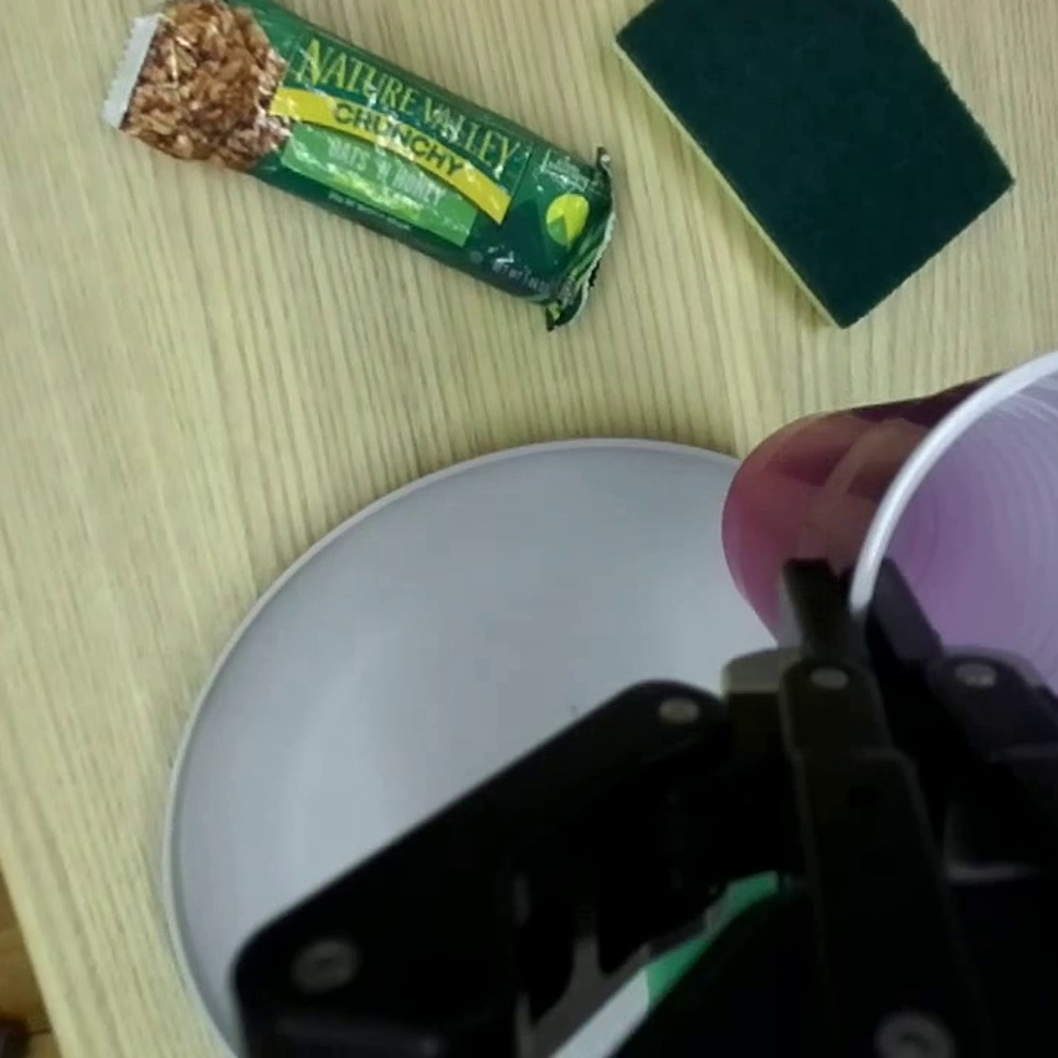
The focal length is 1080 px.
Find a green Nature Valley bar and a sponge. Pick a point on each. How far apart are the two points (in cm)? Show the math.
Green Nature Valley bar: pixel (372, 147), depth ≈ 29.0 cm
Sponge: pixel (822, 155), depth ≈ 31.6 cm
Gap in the image plane ≈ 12.6 cm
Depth gap = 31.6 − 29.0 = 2.6 cm
Total distance = √(gap in the image plane² + depth gap²) = √(12.6² + 2.6²) = 12.9 cm
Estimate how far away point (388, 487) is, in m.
0.34
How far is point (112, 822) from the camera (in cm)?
33.7
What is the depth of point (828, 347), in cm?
34.7
